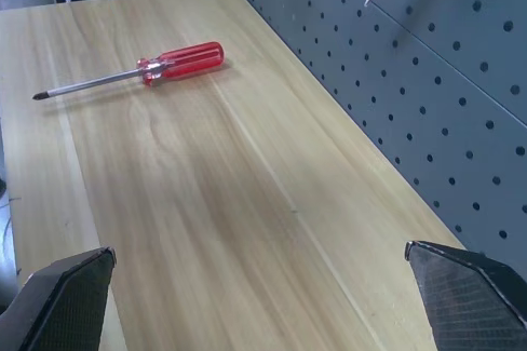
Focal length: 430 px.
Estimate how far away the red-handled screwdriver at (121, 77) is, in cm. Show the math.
True span ≈ 18.0 cm
Edge pixels: (38, 100), (223, 51)
Span in the image = √((223 − 38)² + (100 − 51)²) = 191 px
Distance from the camera = focal length × true span / span in the image = 430 × 18.0 / 191 = 40.5 cm
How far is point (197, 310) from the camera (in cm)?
25.8
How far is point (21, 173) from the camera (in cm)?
32.5
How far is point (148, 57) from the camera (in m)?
0.430
